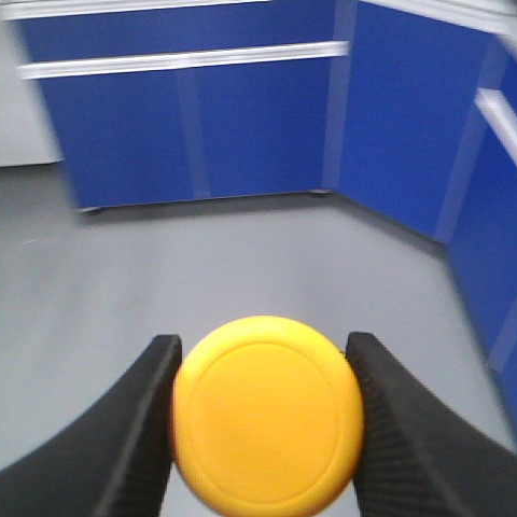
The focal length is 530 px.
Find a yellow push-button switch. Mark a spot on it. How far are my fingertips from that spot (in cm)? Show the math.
Where the fingertips would meet: pixel (263, 375), depth ≈ 12.0 cm
Yellow push-button switch: pixel (267, 399), depth ≈ 9.2 cm
Ahead = object depth - fingertip depth = 9.2 - 12.0 = -2.8 cm
Right of the fingertips ≈ 0.1 cm
Down from the fingertips ≈ -0.3 cm
Straight-line distance = √(ahead² + right² + down²) = √((-2.8)² + 0.1² + (-0.3)²) = 2.8 cm
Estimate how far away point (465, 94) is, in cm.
113.8
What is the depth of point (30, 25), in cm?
123.9
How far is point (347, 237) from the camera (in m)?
1.560
